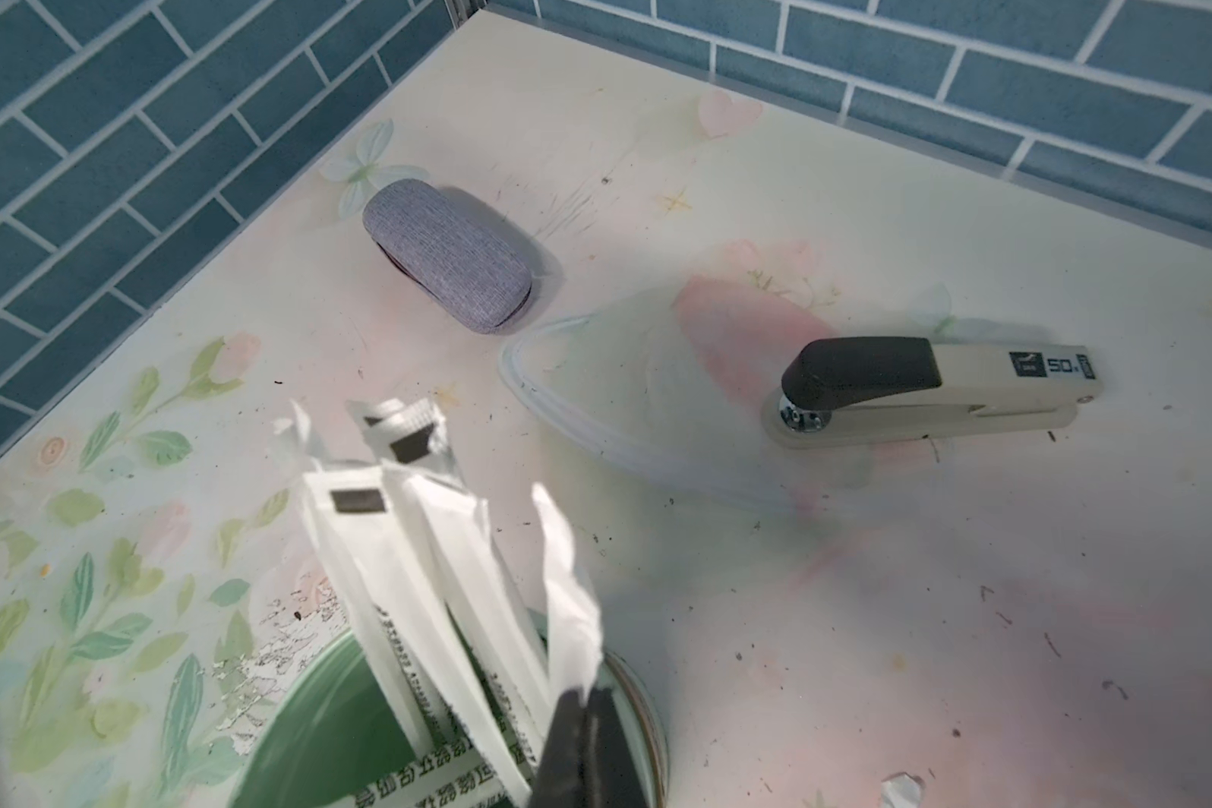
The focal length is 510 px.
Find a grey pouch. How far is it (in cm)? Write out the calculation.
Location: (451, 255)
Edges: (419, 284), (473, 222)
Size in the image = √((473 - 419)² + (284 - 222)²) = 82 px
Actual size ≈ 5.7 cm
Depth = focal length · actual size / size in the image = 510 · 5.7 / 82 = 35.5 cm
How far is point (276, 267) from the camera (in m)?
0.440
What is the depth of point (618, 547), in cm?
29.2
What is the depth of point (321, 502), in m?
0.094
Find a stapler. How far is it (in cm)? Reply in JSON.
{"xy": [866, 388], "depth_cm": 24.6}
